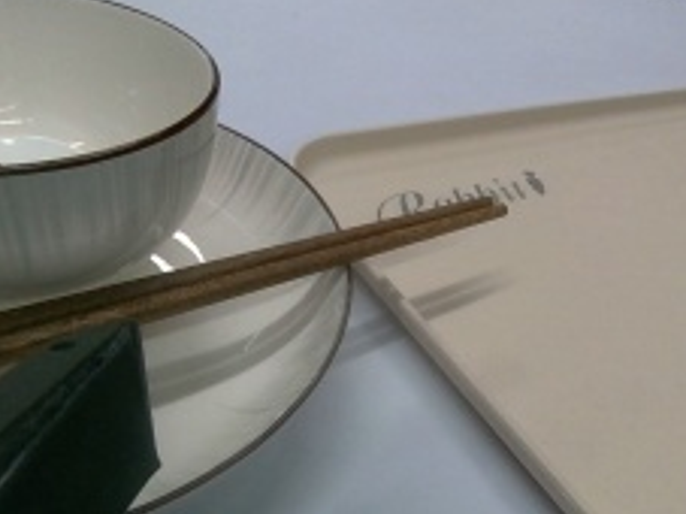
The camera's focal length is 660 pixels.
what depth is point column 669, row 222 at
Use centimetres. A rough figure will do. Roughly 31 centimetres.
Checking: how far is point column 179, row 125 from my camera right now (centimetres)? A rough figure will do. Roughly 16 centimetres.
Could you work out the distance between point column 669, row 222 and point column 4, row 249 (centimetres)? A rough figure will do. Roughly 29 centimetres.
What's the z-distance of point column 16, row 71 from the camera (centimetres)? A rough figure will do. Roughly 22 centimetres.
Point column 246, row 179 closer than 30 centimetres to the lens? Yes.
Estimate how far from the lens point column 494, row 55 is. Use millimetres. Roughly 449 millimetres.
